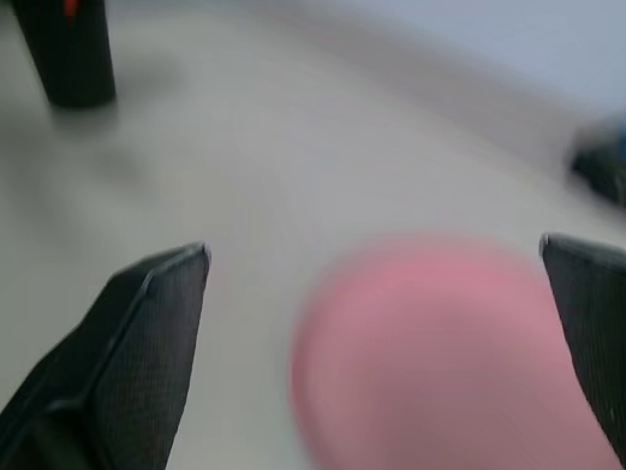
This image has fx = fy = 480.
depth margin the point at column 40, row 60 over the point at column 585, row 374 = 33.4 centimetres
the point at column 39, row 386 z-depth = 5.9 centimetres
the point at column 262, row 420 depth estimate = 23.9 centimetres
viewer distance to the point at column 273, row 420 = 23.9 centimetres
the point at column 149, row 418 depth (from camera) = 7.1 centimetres
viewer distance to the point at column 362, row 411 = 23.8 centimetres
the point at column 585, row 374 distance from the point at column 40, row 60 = 47.4 centimetres
